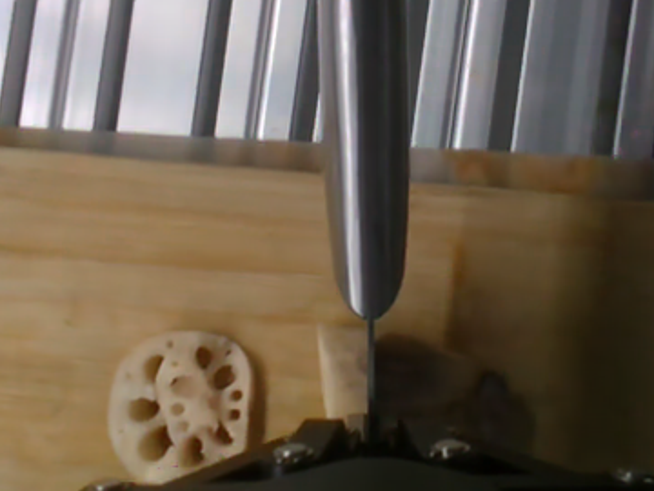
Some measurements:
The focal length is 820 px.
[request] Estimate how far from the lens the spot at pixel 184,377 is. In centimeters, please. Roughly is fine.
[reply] Roughly 31 cm.
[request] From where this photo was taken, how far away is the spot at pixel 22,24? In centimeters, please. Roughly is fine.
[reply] Roughly 35 cm.
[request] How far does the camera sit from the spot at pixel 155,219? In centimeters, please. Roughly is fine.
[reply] Roughly 32 cm.
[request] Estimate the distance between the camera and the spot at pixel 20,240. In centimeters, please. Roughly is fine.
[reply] Roughly 33 cm.
